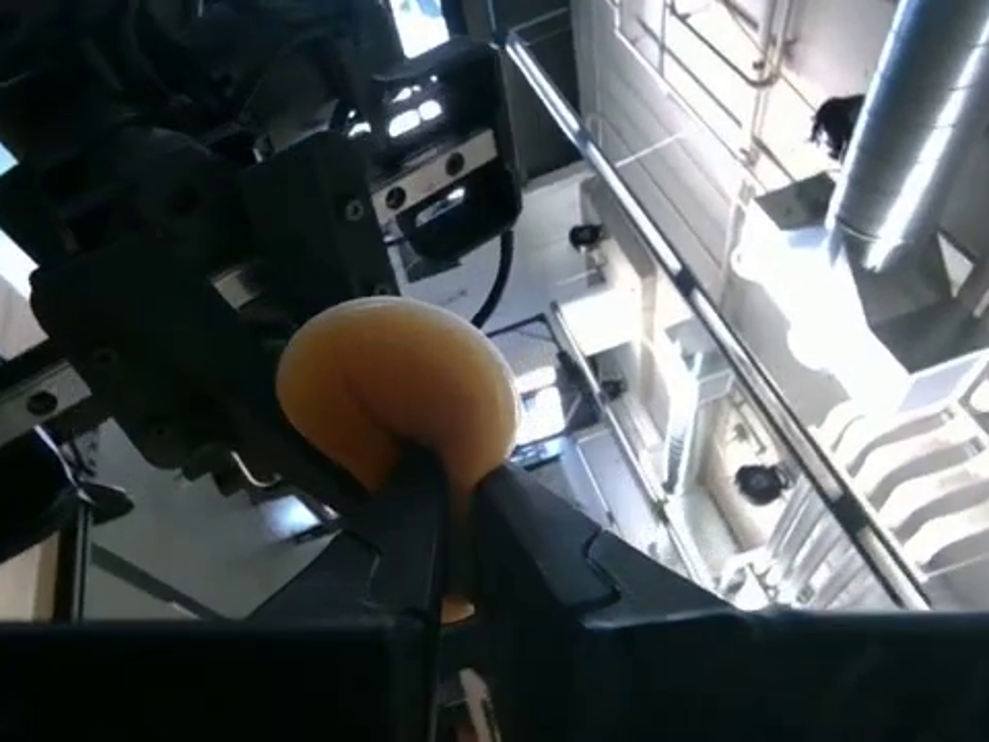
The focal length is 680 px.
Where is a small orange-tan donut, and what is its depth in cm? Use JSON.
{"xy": [392, 378], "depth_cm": 10.1}
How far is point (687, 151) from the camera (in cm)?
448.5
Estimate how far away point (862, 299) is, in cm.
298.8
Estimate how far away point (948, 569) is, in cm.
307.4
